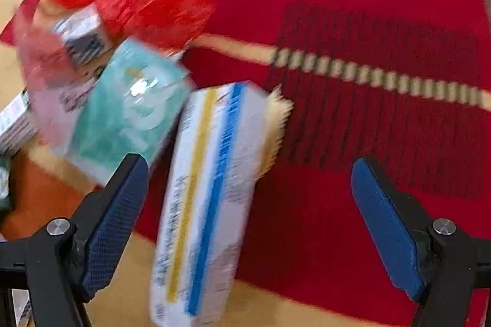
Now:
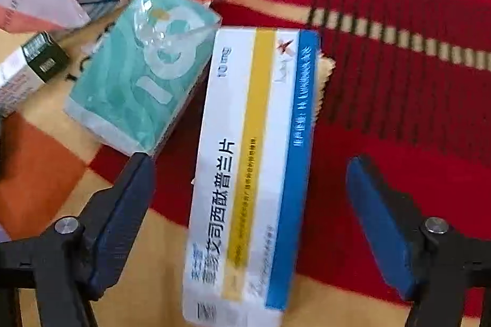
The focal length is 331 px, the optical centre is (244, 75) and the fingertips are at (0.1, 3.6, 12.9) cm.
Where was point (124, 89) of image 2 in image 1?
[110, 138]
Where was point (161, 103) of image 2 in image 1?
[141, 150]
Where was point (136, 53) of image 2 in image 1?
[117, 108]
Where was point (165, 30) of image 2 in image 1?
[139, 87]
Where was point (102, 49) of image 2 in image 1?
[90, 103]
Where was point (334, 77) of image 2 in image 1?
[293, 117]
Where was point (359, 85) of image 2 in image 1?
[319, 123]
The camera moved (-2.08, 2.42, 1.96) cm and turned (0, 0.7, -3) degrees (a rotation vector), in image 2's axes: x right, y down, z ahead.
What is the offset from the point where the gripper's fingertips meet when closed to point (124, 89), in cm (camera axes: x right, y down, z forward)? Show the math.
Same point in image 1: (110, 138)
Lens distortion: too large to triangulate
Estimated depth ≈ 14.4 cm
Right of the camera ≈ -5.5 cm
Down from the camera ≈ 0.6 cm
Offset = (right, down, depth) - fingertips = (-5.5, 0.6, 14.4) - (0.1, 3.6, 12.9) = (-5.6, -3.0, 1.5) cm
Between the fingers? no
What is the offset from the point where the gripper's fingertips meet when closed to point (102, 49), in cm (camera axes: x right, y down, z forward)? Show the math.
Same point in image 1: (90, 103)
Lens distortion: too large to triangulate
Estimated depth ≈ 15.0 cm
Right of the camera ≈ -6.9 cm
Down from the camera ≈ -1.2 cm
Offset = (right, down, depth) - fingertips = (-6.9, -1.2, 15.0) - (0.1, 3.6, 12.9) = (-7.0, -4.8, 2.1) cm
Between the fingers? no
